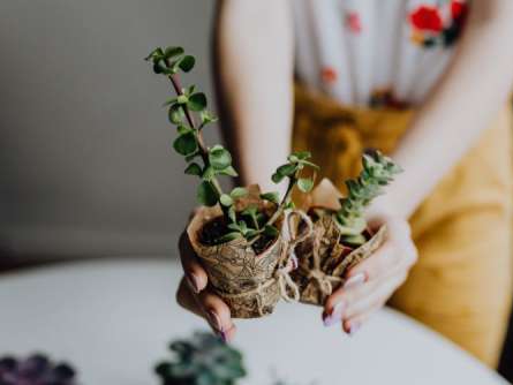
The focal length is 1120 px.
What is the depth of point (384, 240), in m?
1.026
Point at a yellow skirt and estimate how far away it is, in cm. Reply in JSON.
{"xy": [440, 223], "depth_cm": 158.4}
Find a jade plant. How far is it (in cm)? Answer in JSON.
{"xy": [219, 157], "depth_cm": 83.0}
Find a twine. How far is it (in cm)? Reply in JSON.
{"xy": [283, 269], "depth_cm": 94.3}
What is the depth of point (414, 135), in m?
1.260
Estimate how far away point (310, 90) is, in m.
1.573
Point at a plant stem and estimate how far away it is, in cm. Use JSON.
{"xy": [193, 126], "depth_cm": 81.9}
